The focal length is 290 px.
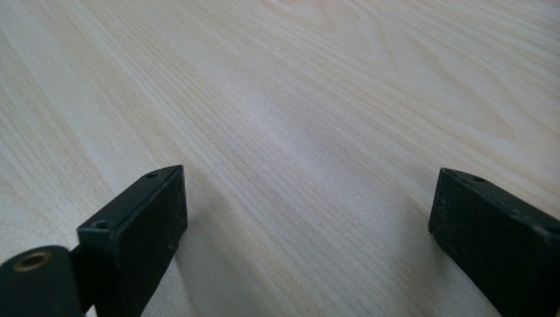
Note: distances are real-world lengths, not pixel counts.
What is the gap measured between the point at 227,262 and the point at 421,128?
9.3cm

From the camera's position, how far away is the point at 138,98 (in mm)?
127

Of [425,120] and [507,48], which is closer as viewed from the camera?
[425,120]

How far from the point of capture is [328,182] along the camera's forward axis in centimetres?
10.8

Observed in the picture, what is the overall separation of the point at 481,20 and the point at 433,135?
0.279 feet

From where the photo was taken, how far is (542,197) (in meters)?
0.105

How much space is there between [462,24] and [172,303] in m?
0.185

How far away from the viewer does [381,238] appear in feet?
0.322

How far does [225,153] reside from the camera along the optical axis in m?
0.114

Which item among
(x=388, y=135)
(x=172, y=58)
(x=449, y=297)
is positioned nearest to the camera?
(x=449, y=297)

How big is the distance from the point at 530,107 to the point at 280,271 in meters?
0.128

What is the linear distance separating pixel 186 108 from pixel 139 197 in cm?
6.9

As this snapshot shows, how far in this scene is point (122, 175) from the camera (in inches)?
4.31

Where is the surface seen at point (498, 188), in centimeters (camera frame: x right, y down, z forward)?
(5.5, 0.8, 7.2)

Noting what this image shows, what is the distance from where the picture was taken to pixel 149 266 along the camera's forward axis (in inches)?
2.47

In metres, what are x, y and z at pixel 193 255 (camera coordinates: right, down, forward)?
(-0.029, 0.033, 0.096)

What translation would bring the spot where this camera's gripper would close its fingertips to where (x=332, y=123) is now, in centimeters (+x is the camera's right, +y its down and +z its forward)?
(1.3, -2.1, 0.8)

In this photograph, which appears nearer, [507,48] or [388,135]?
[388,135]

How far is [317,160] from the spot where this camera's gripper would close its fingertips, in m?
0.008

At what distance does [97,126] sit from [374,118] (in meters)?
0.117

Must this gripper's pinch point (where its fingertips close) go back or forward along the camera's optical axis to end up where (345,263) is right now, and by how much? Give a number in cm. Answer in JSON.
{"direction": "back", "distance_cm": 1.8}

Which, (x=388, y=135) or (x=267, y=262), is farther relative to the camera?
(x=388, y=135)

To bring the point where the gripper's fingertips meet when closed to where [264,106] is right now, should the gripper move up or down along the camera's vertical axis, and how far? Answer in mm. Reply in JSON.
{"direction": "up", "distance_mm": 29}

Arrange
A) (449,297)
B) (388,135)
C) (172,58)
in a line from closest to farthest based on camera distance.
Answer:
(449,297)
(388,135)
(172,58)

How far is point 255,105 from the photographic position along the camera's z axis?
12.5cm

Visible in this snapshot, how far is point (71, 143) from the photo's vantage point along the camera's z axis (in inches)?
4.57

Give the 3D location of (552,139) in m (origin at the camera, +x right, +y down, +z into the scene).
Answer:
(0.112, -0.008, 0.117)
